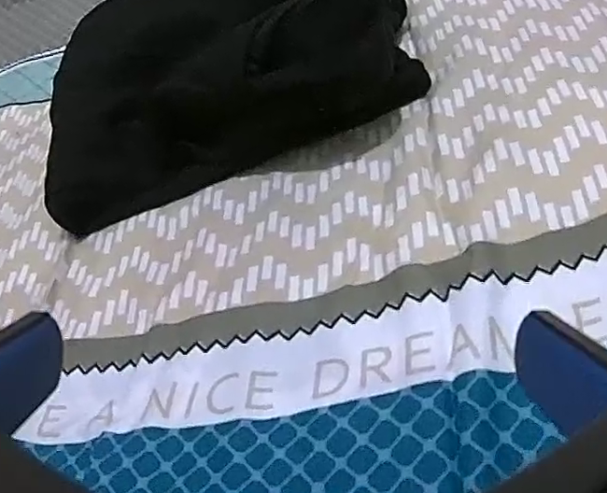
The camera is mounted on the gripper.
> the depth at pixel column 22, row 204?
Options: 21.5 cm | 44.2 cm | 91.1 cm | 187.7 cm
44.2 cm
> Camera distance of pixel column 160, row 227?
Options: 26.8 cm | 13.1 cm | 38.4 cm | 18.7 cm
38.4 cm
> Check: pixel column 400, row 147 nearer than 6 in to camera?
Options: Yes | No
No
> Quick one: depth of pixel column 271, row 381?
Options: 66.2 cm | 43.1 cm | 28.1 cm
28.1 cm
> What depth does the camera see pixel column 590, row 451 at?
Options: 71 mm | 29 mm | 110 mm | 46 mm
71 mm
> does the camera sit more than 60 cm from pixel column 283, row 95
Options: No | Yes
No
